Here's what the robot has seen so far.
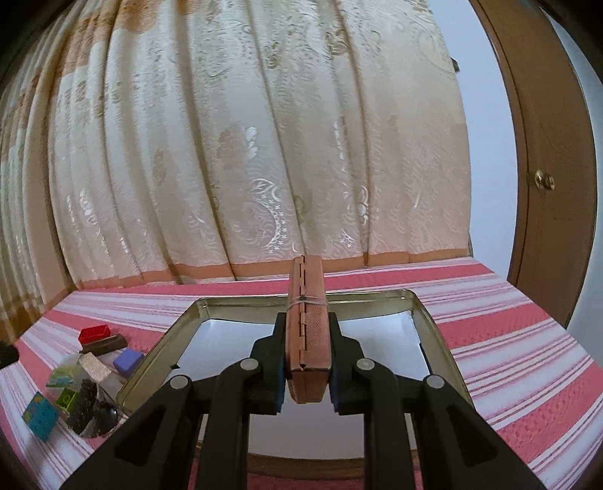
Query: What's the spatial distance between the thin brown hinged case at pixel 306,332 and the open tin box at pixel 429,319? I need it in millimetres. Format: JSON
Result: {"answer_mm": 174}
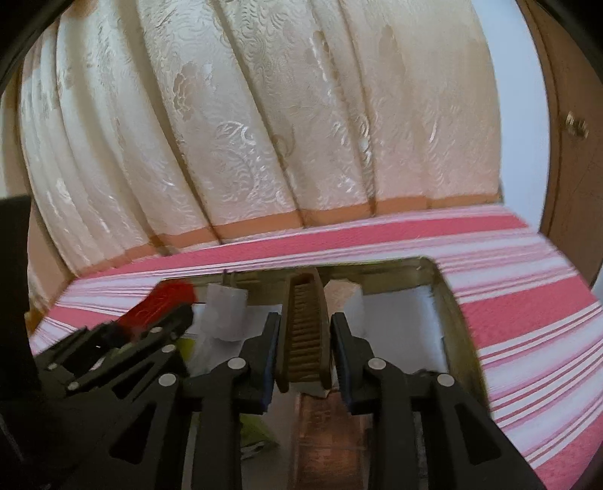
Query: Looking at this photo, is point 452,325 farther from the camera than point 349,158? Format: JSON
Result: {"answer": false}
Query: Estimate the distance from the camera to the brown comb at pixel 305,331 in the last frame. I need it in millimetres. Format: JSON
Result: {"answer_mm": 112}
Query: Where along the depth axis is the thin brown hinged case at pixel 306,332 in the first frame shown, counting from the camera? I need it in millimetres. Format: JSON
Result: {"answer_mm": 90}
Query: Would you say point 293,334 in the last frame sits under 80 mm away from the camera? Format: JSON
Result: {"answer": false}
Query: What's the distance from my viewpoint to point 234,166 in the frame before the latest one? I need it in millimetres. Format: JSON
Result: {"answer_mm": 381}
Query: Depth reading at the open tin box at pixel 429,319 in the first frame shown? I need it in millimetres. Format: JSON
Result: {"answer_mm": 206}
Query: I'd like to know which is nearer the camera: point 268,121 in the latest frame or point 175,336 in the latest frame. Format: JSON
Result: {"answer": "point 175,336 in the latest frame"}
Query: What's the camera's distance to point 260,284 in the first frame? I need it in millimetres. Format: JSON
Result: {"answer_mm": 441}
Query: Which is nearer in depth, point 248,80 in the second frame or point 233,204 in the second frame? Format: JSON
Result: {"answer": "point 248,80 in the second frame"}
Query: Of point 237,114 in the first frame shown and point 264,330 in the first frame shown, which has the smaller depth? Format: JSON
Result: {"answer": "point 264,330 in the first frame shown"}
